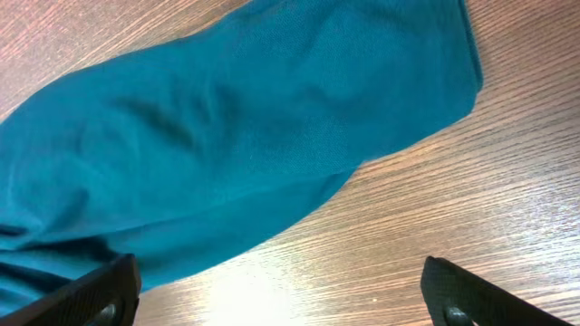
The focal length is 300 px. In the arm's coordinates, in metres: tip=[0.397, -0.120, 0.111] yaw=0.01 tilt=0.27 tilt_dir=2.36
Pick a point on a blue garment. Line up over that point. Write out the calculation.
Blue garment: pixel (184, 146)
Spot straight below the gripper: (320, 175)
Gap right in the picture ≈ -0.100 m
Gap up in the picture ≈ 0.017 m
Picture right, in the arm's axes = (cos(yaw), sin(yaw)) = (cos(0.01), sin(0.01)) = (1.000, 0.010)
Picture up, in the arm's axes = (-sin(yaw), cos(yaw)) = (-0.010, 1.000)
Move = gap right * picture right + gap up * picture up = -0.100 * (1.000, 0.010) + 0.017 * (-0.010, 1.000) = (-0.100, 0.016) m
Goal = tip + move = (0.397, -0.120) + (-0.100, 0.016) = (0.297, -0.104) m
Length of the move = sqrt((-0.100)^2 + 0.016^2) = 0.101 m
Lined up before moving (within 0.02 m)? 0.101 >= 0.02, so no
